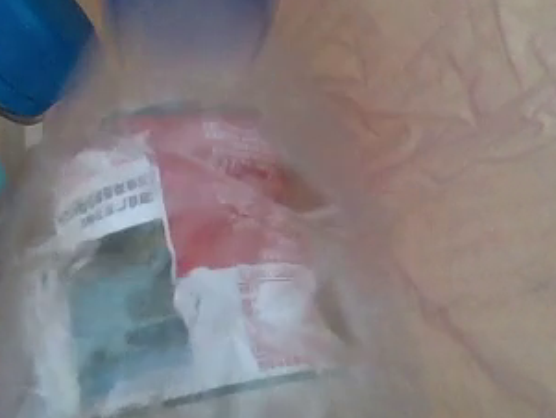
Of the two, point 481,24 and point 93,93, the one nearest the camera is point 481,24.
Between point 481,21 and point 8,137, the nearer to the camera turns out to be point 481,21.
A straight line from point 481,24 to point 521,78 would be 1.1 centimetres long.
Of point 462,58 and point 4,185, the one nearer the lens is point 462,58.
